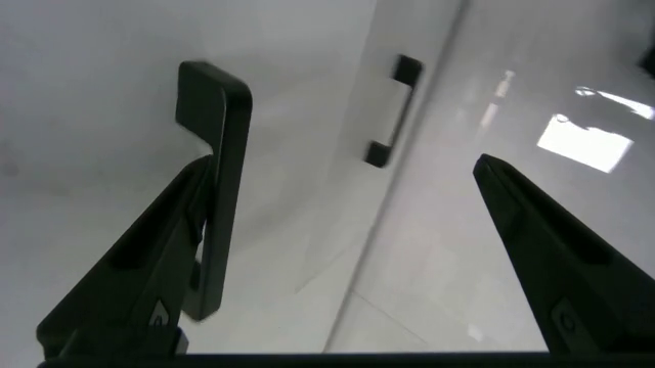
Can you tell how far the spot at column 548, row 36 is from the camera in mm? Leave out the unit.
384
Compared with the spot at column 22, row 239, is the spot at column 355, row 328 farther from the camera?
yes
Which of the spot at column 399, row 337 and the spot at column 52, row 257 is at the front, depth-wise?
spot at column 52, row 257
